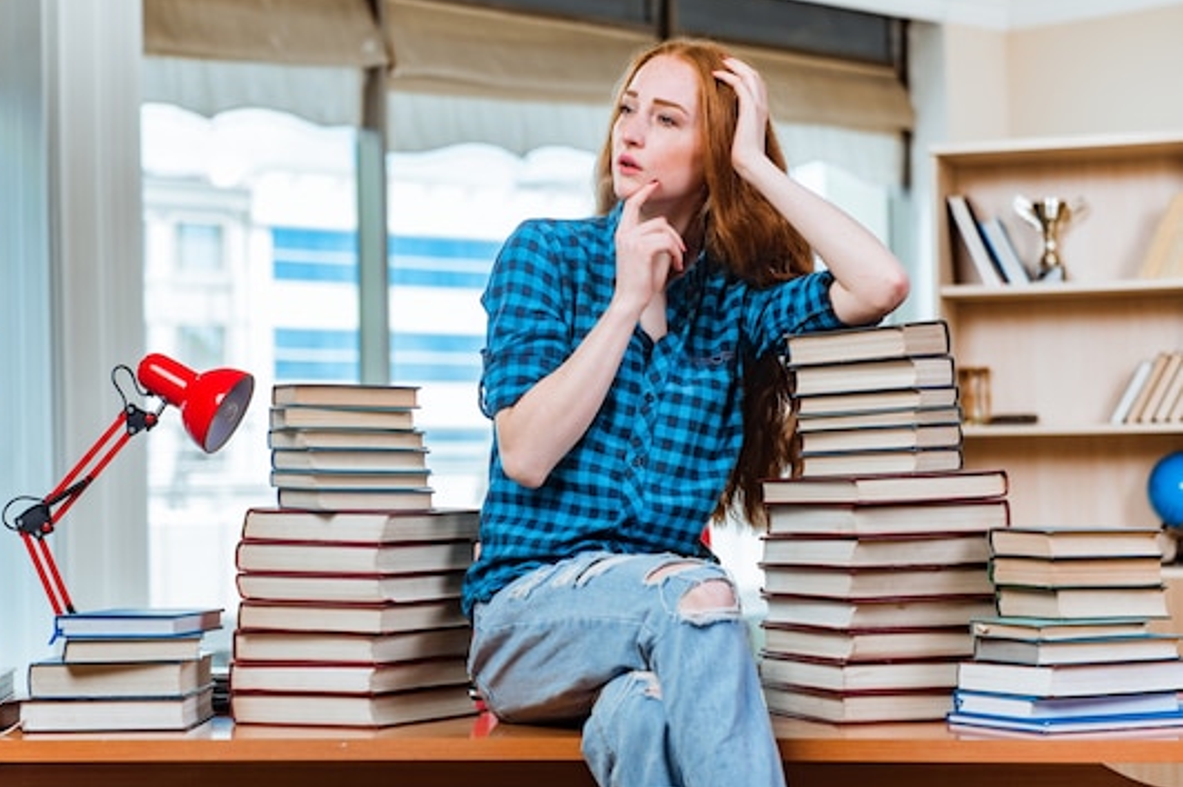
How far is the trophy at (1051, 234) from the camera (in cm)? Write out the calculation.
Edges: (1049, 196), (1049, 282)
Actual size: about 24.3 cm
Apparent size = 282 - 196 = 86 px
Focal length: about 1850 px
Depth = focal length * actual size / apparent size = 1850 * 24.3 / 86 = 522.7 cm
